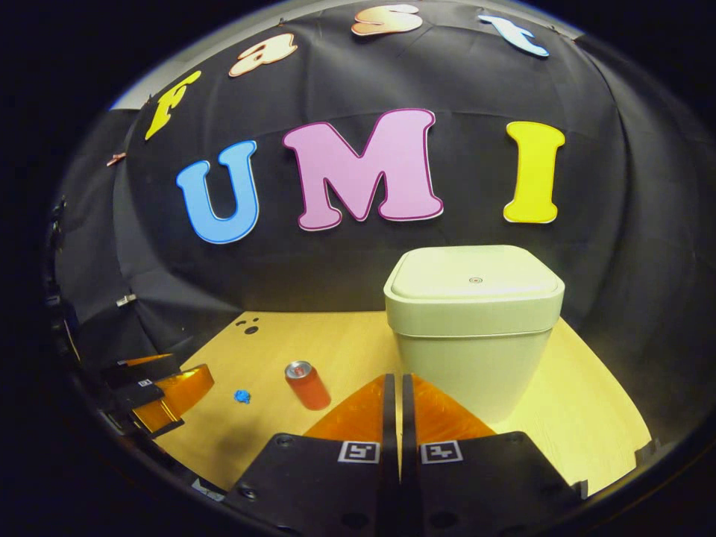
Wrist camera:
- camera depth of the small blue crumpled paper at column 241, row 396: 0.445 m
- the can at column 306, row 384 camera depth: 0.363 m
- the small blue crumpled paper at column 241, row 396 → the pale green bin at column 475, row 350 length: 0.529 m
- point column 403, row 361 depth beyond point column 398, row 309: 0.037 m
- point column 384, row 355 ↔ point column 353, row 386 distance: 0.125 m
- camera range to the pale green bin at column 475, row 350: 0.212 m
